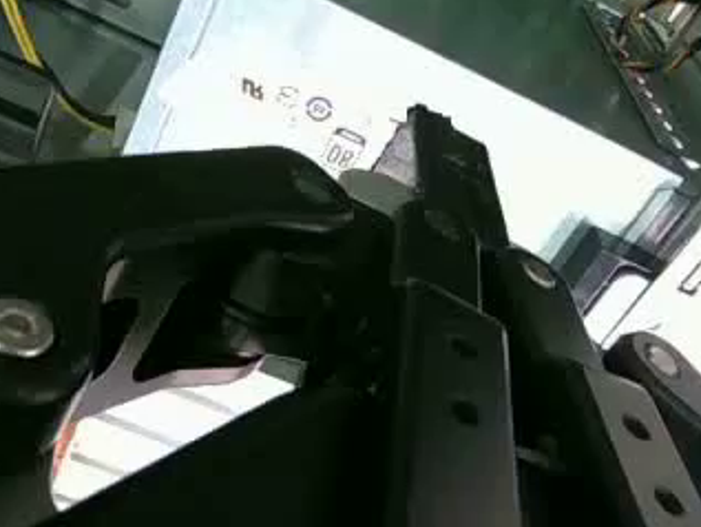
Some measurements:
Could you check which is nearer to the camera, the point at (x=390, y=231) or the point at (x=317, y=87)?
the point at (x=390, y=231)
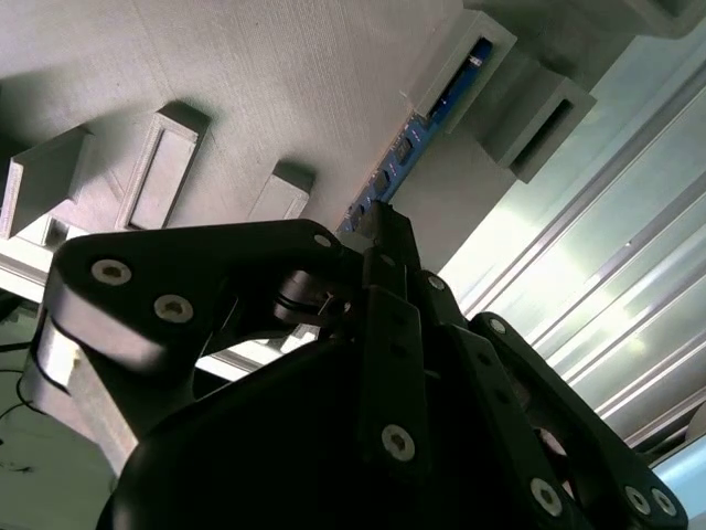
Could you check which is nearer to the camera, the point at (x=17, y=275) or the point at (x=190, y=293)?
the point at (x=190, y=293)
